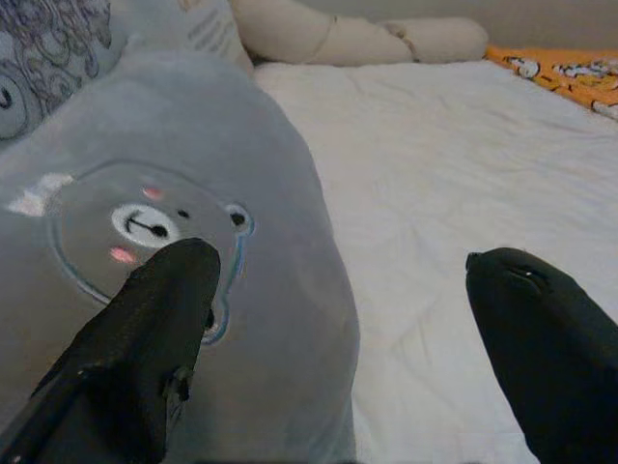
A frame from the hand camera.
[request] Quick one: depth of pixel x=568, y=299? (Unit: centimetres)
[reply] Depth: 7.2 centimetres.
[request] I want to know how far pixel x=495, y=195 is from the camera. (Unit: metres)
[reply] About 0.538 metres.
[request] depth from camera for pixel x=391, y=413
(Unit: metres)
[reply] The depth is 0.281 metres.
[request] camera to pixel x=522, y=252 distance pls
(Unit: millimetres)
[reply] About 89 millimetres from the camera.
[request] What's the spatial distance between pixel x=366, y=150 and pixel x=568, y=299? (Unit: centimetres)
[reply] Close to 58.8 centimetres.
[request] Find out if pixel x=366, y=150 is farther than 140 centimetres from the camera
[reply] no
